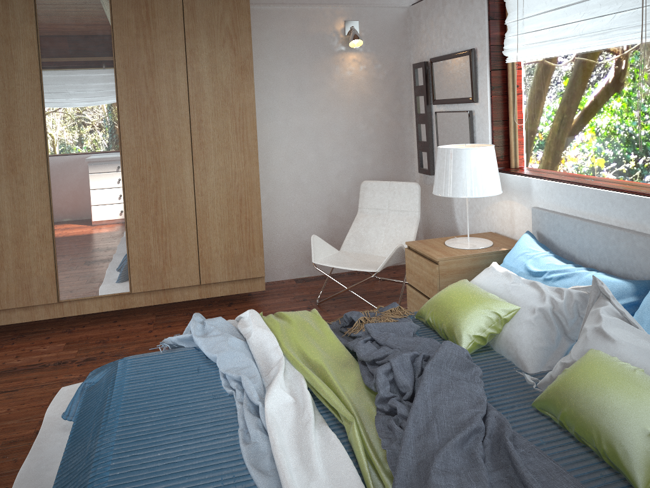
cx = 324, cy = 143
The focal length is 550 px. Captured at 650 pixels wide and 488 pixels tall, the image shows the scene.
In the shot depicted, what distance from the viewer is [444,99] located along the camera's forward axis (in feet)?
13.4

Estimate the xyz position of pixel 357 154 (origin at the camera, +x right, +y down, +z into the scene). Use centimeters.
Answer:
(27, 9, 460)

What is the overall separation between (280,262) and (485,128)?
1955mm

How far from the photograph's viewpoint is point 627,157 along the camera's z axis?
2688mm

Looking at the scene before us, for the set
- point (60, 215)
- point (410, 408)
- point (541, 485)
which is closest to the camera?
point (541, 485)

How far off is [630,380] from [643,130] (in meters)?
1.35

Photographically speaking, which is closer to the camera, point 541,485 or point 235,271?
point 541,485

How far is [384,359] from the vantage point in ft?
6.70

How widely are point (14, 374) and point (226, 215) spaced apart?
1.48 m

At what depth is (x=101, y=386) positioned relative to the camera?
2299mm

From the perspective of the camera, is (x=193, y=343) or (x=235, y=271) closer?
(x=193, y=343)

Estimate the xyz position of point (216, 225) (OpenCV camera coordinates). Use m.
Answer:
(-0.73, 0.55, 3.73)

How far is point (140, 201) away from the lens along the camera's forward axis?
360cm

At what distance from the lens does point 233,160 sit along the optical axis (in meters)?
3.74

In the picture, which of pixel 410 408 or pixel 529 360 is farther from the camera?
pixel 529 360

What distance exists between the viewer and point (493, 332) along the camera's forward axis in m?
2.32

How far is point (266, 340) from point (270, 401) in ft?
1.70

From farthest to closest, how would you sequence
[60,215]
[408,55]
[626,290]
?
[408,55]
[60,215]
[626,290]

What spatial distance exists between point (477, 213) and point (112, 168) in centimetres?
244

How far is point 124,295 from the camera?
11.9ft

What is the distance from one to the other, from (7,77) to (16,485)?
7.40 feet

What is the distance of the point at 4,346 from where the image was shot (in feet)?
11.2

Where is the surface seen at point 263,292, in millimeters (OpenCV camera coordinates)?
(-469, 1129, 4196)
